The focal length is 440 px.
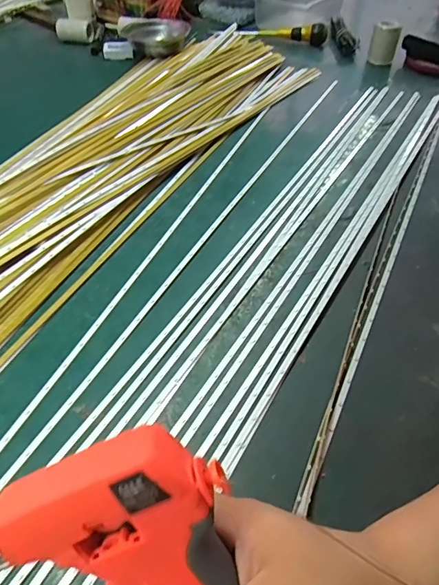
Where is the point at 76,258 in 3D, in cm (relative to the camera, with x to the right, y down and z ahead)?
(-15.7, -3.7, 48.7)

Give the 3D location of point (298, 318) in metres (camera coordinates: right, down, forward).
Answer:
(0.079, 0.026, 0.441)

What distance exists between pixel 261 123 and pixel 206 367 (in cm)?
45.4

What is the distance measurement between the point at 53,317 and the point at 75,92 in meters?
0.532

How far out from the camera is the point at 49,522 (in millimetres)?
179

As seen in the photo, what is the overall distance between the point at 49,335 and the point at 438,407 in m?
0.361

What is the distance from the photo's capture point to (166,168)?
0.587 metres

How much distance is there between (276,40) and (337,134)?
0.388 meters

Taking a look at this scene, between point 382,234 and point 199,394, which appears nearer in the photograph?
point 199,394

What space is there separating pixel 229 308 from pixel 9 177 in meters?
0.305

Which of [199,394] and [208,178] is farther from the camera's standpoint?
[208,178]

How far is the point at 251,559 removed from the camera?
20.7cm

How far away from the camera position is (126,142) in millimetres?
590

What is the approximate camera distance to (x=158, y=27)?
867mm

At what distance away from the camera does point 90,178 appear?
0.541m

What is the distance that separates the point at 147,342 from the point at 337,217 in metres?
0.279

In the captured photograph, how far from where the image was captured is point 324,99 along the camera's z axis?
74.7 centimetres

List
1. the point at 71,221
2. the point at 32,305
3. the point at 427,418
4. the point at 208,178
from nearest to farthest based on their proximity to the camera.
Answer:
1. the point at 427,418
2. the point at 32,305
3. the point at 71,221
4. the point at 208,178

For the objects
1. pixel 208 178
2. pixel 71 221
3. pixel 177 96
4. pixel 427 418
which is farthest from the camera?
pixel 177 96

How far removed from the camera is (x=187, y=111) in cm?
66.3

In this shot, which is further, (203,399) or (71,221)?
(71,221)

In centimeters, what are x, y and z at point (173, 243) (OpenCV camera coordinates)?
(-5.3, -5.7, 51.1)

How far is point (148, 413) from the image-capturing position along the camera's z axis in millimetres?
373
